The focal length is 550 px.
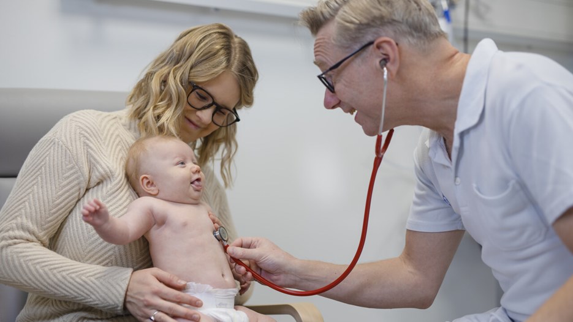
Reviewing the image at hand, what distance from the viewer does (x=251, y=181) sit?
7.42ft

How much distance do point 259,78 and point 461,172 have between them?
1201 millimetres

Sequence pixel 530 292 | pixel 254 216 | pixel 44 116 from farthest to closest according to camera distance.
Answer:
pixel 254 216 → pixel 44 116 → pixel 530 292

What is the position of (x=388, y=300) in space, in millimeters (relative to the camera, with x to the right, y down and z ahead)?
(286, 392, 1533)

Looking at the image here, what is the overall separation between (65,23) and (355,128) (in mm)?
1277

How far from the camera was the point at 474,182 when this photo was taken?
1208 millimetres

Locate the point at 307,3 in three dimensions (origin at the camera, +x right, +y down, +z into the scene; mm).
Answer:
(92, -671, 2338)

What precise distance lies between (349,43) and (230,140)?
731 millimetres

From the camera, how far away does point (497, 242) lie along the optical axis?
1.21 metres

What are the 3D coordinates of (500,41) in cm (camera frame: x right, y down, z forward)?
(107, -59, 273)

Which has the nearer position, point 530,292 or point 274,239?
point 530,292

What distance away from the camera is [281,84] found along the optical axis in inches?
91.7

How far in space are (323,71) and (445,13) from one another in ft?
4.08

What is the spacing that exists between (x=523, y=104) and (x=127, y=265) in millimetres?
1034

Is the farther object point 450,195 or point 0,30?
point 0,30

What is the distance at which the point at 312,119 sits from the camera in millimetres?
2395

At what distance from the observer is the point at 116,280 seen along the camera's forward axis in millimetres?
1318

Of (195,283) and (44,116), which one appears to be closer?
(195,283)

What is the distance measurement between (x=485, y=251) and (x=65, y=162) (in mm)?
1057

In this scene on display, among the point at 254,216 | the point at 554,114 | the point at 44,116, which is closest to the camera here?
the point at 554,114

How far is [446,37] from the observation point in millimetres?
1303

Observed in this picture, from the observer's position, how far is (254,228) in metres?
2.26

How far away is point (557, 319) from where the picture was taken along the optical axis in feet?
3.06
